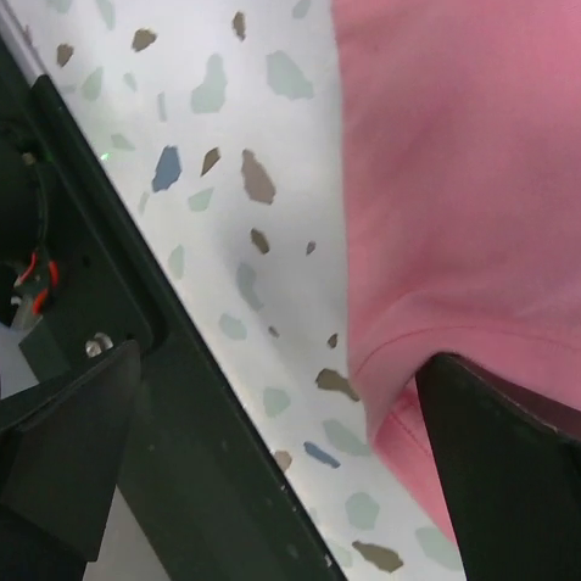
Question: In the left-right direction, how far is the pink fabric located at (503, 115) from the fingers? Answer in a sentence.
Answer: The lateral move that lines the hand up with the pink fabric located at (503, 115) is 5.9 cm right.

